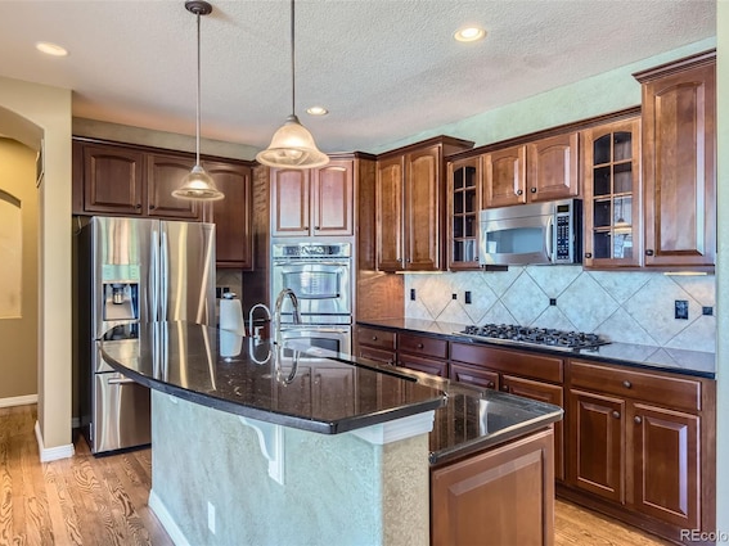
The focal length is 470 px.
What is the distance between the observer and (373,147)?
5153mm

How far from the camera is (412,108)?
154 inches

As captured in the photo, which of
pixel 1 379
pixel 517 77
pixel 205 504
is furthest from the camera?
pixel 1 379

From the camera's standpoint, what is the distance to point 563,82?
338 cm

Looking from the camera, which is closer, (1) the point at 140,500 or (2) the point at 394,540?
(2) the point at 394,540

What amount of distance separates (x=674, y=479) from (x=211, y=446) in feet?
7.37

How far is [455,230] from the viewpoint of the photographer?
394 cm

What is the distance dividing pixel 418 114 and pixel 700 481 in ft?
10.4

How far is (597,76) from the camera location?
10.7 feet

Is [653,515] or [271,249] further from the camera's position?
[271,249]

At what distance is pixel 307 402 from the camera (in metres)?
1.09

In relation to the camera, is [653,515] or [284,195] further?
[284,195]

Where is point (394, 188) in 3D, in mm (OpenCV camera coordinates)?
(271, -784, 4372)

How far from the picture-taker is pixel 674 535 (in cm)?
242

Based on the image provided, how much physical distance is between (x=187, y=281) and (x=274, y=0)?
7.82 feet

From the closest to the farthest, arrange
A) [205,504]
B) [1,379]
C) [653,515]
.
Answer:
[205,504] < [653,515] < [1,379]

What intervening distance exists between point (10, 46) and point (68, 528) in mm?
2790

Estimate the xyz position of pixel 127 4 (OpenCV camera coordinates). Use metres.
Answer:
(-1.17, -1.33, 2.30)

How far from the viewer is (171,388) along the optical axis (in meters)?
1.22

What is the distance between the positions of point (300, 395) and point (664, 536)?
7.85ft

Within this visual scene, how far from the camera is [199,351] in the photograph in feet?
5.76

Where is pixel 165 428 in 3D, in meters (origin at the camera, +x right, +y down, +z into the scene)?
(-1.06, 0.83, 2.49)

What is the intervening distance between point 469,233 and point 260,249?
2.10 metres
